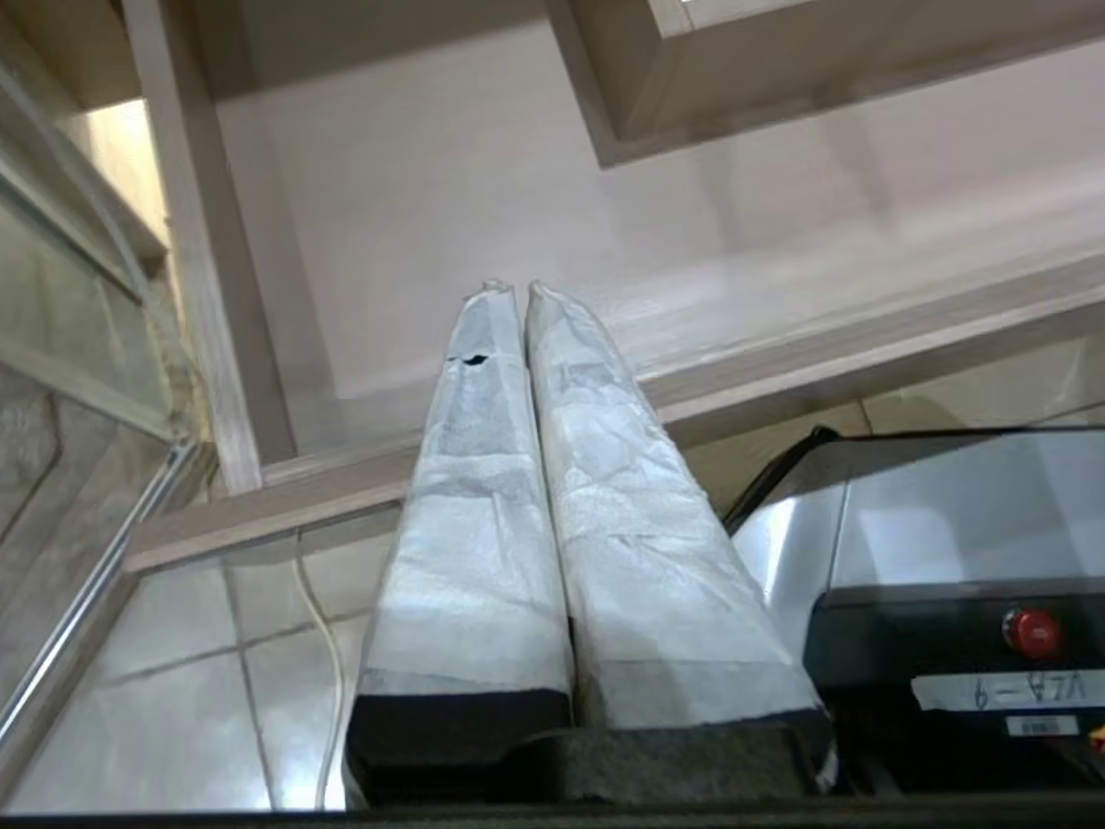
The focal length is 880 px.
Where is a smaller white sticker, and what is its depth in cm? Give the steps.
Pixel: (1030, 726)
Opposite edges: (1007, 727), (1077, 725)
Apparent size = sqrt((1077 - 1007)^2 + (727 - 725)^2) = 70 px
True size ≈ 4.2 cm
Depth = focal length * true size / apparent size = 880 * 4.2 / 70 = 52.8 cm
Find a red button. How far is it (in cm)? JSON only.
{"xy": [1030, 629], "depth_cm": 51.0}
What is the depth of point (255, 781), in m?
0.708
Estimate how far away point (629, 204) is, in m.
0.554
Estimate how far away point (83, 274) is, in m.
0.637
